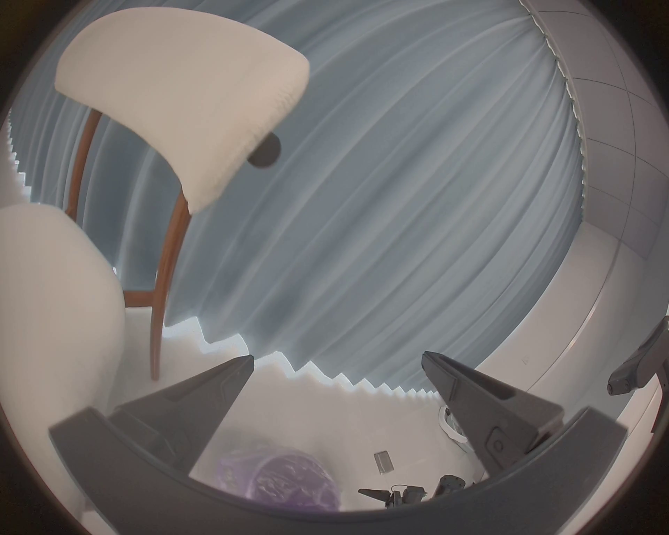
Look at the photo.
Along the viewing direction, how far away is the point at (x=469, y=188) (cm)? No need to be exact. It's about 53 cm away.
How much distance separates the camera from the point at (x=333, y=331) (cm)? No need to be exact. Estimated at 71 cm.
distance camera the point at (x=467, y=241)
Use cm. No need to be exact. About 65 cm from the camera.
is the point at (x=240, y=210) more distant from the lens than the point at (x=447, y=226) No.
